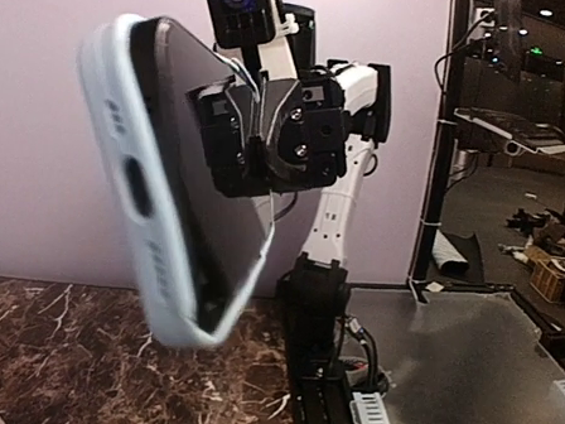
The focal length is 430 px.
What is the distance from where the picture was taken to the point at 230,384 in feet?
1.833

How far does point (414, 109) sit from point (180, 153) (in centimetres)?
76.8

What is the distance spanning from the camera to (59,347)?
1.895ft

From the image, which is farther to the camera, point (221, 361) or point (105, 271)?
point (105, 271)

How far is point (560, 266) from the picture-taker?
2681 millimetres

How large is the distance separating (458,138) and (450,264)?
236.0 cm

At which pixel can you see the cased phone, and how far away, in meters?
[172,182], 0.078 meters

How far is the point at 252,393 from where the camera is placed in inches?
21.54

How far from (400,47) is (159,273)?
77.2 cm

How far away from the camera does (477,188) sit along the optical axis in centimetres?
478.9

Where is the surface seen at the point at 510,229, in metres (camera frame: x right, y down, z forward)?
(2.243, 0.131, 3.870)

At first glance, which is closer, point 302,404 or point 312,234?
point 302,404

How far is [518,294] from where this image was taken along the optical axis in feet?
2.967

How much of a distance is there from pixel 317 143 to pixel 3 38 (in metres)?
0.763

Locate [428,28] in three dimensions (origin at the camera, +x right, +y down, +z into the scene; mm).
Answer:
(273, -342, 730)

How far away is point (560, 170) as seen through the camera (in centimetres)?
486.1

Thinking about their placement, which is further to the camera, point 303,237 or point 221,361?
point 303,237

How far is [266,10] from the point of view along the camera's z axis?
23.0 cm
